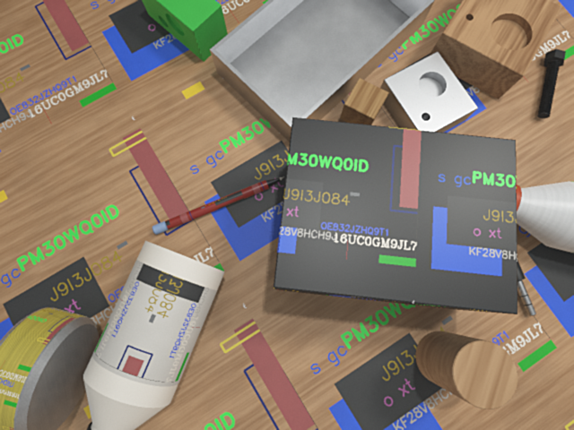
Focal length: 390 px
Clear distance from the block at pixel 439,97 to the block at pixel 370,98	0.005 m
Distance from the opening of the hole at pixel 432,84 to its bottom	0.009 m
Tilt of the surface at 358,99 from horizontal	0°
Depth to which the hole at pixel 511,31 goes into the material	0.008 m
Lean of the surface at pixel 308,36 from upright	90°
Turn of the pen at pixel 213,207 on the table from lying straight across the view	23°
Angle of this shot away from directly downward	12°
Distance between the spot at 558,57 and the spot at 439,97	0.124 m
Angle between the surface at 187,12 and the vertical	90°
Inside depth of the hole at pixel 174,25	0.003 m
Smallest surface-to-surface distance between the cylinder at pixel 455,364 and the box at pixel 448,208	0.018 m
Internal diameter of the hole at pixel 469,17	0.007 m
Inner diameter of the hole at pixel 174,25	0.022 m
